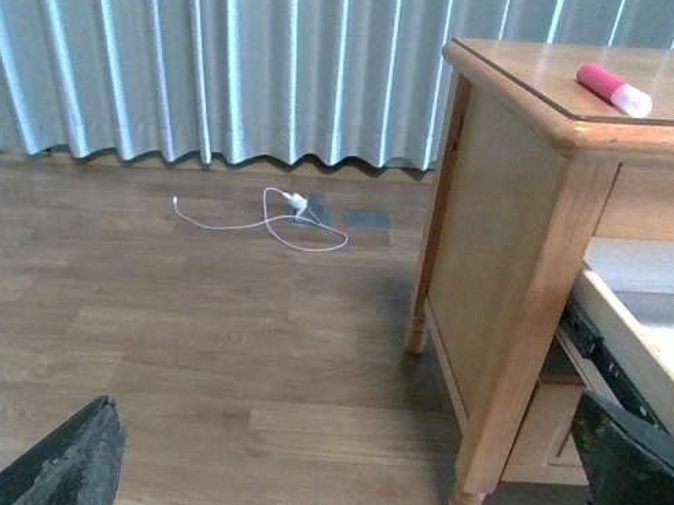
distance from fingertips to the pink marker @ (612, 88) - 436 mm.
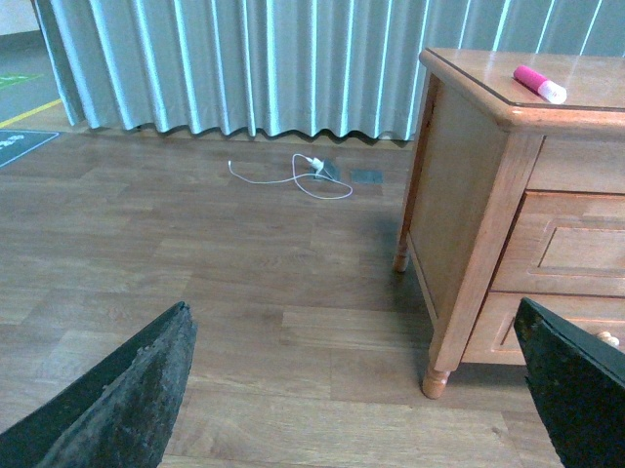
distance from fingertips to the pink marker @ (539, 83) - 440 mm.
